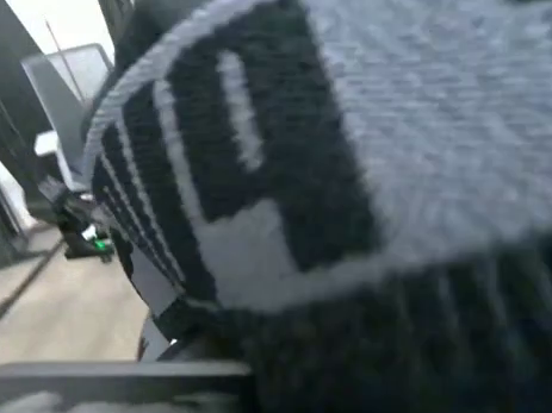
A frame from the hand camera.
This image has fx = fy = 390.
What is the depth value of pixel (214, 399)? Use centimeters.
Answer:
About 3.6 centimeters from the camera.
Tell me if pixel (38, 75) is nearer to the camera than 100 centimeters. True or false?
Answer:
False.
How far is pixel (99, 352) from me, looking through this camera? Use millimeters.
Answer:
The camera is 1705 millimeters from pixel (99, 352).
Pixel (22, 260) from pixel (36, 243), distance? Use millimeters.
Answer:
Looks like 221 millimeters.
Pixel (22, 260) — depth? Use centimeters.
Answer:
256.3 centimeters.
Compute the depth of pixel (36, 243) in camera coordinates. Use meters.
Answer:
Maybe 2.760 meters.
